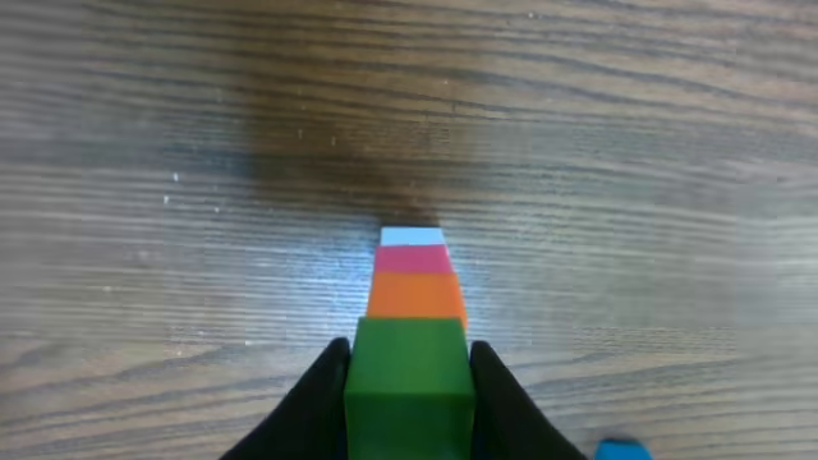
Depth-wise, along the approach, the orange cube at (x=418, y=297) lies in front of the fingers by 2.3 cm.
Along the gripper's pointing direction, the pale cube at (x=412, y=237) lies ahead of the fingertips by 7.5 cm.
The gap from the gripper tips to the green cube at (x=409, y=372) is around 1.1 cm.
